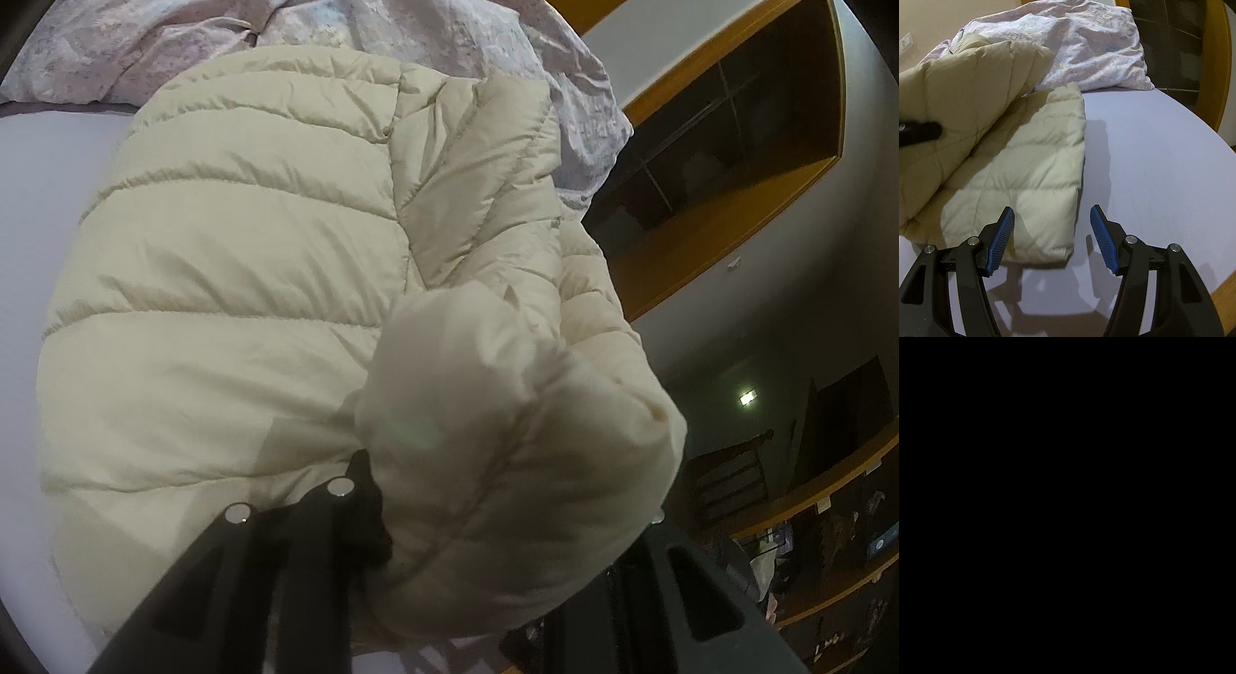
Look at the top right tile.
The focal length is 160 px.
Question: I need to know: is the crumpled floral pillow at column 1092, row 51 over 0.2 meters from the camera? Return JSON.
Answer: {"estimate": true}

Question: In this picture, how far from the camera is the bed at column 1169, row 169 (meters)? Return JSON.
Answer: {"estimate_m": 0.198}

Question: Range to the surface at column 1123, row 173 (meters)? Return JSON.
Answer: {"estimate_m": 0.206}

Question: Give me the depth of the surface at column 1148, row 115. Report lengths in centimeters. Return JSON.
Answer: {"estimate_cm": 30.8}

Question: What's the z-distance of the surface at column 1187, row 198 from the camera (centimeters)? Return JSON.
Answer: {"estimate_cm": 16.0}

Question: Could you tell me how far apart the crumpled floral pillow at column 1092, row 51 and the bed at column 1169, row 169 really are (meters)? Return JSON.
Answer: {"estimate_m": 0.380}

